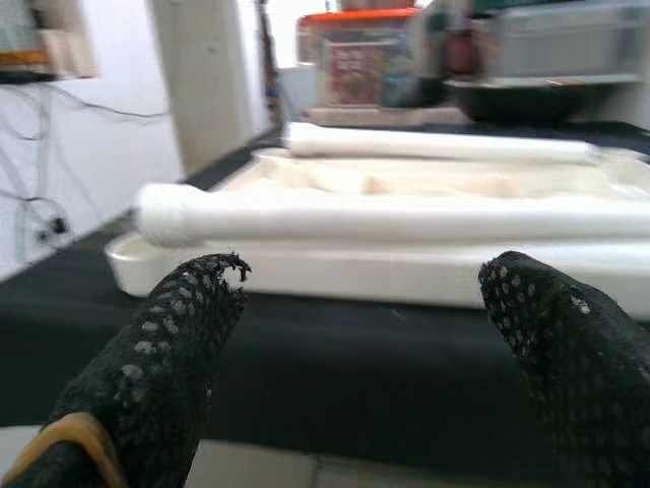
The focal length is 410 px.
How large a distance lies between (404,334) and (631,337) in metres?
0.193

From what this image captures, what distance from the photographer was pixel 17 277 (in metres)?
0.363

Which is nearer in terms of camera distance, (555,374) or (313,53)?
(555,374)

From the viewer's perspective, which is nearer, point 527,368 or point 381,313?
point 527,368

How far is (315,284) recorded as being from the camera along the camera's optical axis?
0.910ft

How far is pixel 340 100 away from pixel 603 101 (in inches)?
25.97

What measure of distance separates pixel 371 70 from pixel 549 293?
1169 millimetres

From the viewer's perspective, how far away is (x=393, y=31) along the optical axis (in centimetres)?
108.9

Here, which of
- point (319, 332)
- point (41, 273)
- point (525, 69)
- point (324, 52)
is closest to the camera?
point (319, 332)

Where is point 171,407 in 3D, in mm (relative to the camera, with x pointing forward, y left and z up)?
(63, 24, -26)

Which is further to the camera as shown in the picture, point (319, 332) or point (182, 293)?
point (319, 332)

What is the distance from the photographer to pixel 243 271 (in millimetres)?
108

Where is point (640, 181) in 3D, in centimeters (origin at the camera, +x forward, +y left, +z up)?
(41.6, -32.2, 6.0)

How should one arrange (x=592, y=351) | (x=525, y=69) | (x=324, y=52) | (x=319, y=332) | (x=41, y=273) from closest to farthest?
1. (x=592, y=351)
2. (x=319, y=332)
3. (x=41, y=273)
4. (x=525, y=69)
5. (x=324, y=52)

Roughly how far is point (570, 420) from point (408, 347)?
0.176m

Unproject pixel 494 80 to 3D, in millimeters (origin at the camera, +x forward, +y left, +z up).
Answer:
(899, -374, 352)

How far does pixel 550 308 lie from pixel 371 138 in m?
0.384

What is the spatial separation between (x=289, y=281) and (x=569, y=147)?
36.7 cm

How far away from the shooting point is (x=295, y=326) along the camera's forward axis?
0.839ft

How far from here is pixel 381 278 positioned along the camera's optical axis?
26.8 centimetres

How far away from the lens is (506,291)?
0.297ft

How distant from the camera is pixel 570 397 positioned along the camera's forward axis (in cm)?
7.1

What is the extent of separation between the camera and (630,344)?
0.062m
